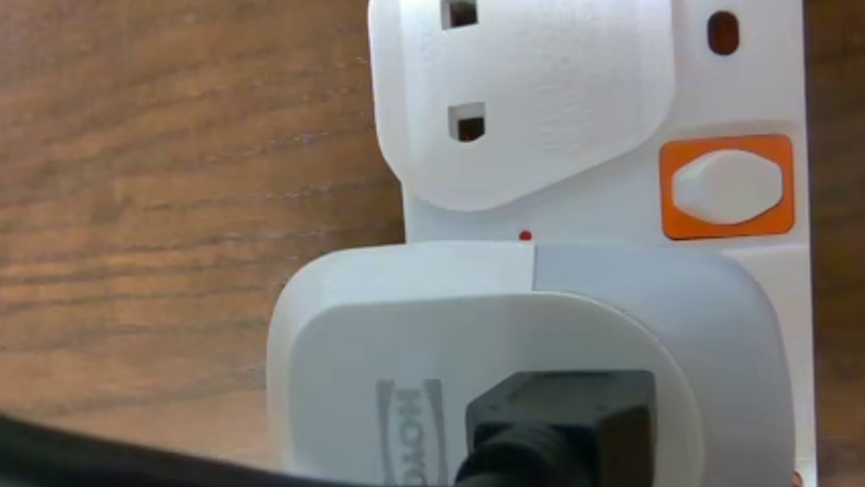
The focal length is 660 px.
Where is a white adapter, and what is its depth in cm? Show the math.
Pixel: (589, 76)
Opposite edges: (300, 272), (809, 272)
Span in pixels = 809 - 300 = 509 px
Real span ≈ 7.9 cm
Depth = focal length * real span / span in pixels = 660 * 7.9 / 509 = 10.2 cm
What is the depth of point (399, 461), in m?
0.084
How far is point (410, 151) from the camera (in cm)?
11.0
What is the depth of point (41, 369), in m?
0.173
